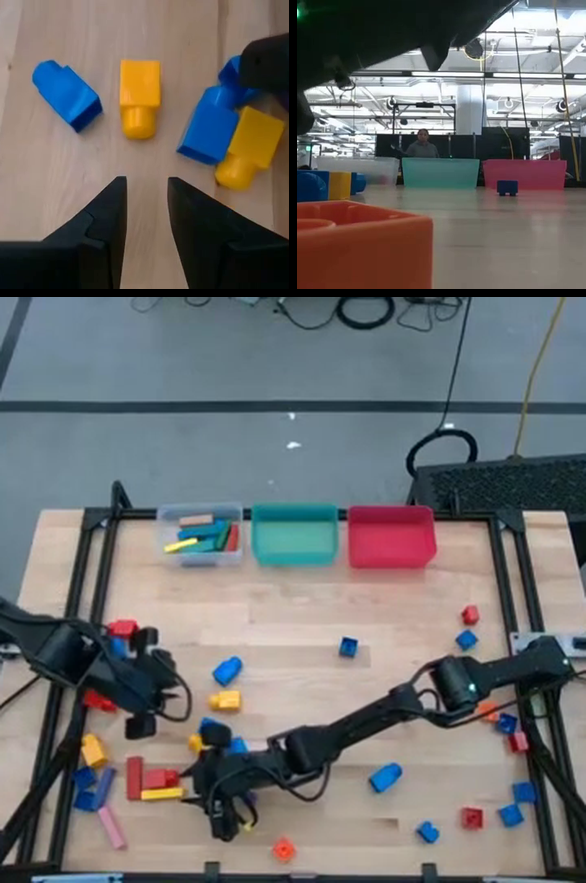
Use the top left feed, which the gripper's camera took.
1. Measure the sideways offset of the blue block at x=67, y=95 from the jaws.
5.2cm left
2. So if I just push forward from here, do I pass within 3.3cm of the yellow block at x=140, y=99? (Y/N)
Y
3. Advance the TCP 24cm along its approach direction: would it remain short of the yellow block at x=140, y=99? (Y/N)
N
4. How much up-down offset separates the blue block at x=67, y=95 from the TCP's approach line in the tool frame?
2.4cm up
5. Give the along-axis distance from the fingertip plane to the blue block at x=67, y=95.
10.3cm
